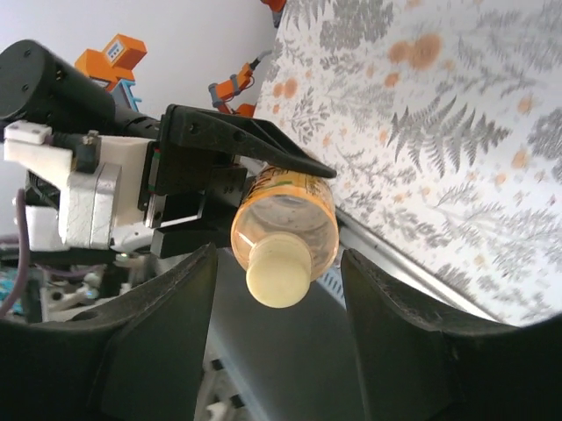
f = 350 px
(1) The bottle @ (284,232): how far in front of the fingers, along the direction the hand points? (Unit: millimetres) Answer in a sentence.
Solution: Measured along the approach axis, the fingertips are short of the bottle @ (284,232) by 22 millimetres.
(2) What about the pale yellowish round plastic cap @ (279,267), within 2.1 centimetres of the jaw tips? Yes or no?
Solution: Yes
